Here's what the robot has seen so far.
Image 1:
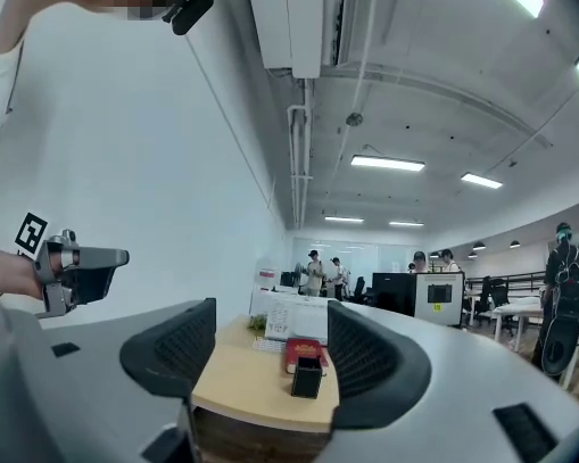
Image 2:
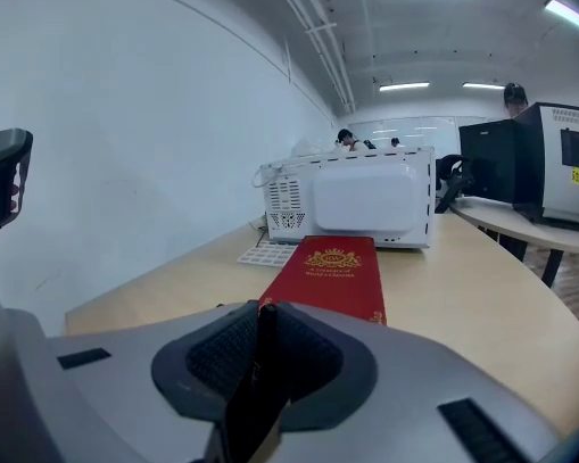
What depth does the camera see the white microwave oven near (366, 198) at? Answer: 1.3 feet
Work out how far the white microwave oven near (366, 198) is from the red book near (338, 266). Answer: 0.6 feet
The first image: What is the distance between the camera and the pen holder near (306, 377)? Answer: 1.6 feet
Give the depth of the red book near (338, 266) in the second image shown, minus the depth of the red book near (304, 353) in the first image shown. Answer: -1.4 feet
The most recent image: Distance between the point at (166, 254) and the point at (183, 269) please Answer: 0.9 feet
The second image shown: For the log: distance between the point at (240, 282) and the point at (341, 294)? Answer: 0.8 feet
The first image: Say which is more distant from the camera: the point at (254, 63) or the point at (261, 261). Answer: the point at (261, 261)
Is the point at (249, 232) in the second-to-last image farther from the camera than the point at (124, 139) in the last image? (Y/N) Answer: Y
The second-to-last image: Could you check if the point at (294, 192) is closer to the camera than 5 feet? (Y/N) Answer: N
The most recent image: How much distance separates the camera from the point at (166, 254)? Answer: 2.0 feet
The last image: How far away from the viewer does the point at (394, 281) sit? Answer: 1.1 feet
